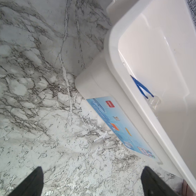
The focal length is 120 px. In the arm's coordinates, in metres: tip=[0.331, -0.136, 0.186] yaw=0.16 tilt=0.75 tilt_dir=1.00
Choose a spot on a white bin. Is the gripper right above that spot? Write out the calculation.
White bin: at (100, 83)
Spot straight below the gripper: (45, 138)
Error right in the image ≈ 0.058 m
Error up in the image ≈ 0.089 m
Image right, in the arm's axes = (cos(yaw), sin(yaw)) = (cos(0.16), sin(0.16)) = (0.987, 0.159)
Image up, in the arm's axes = (-sin(yaw), cos(yaw)) = (-0.159, 0.987)
Move = error right * image right + error up * image up = 0.058 * (0.987, 0.159) + 0.089 * (-0.159, 0.987) = (0.043, 0.097) m
New position = tip + move = (0.331, -0.136) + (0.043, 0.097) = (0.374, -0.039) m
Distance to move = sqrt(0.043^2 + 0.097^2) = 0.106 m
Lined up (within 0.02 m)? 0.106 >= 0.02, so no
